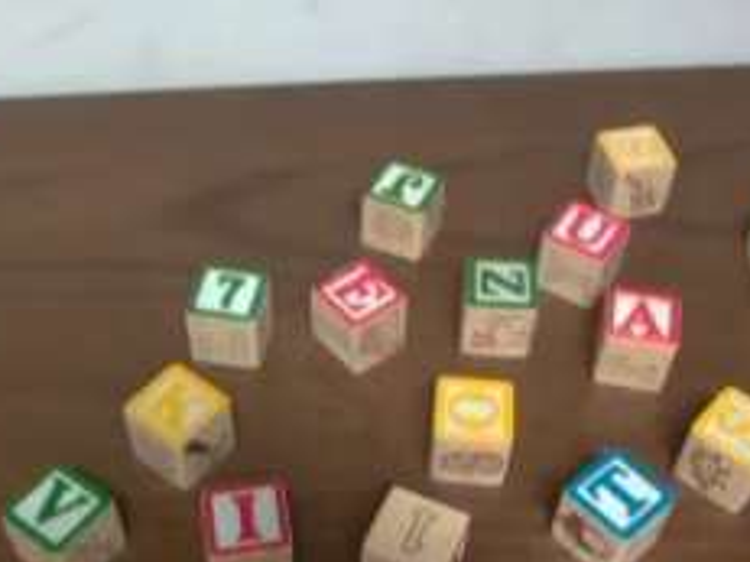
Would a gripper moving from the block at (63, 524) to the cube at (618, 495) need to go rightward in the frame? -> yes
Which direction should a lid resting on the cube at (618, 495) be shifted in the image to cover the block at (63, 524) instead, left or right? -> left
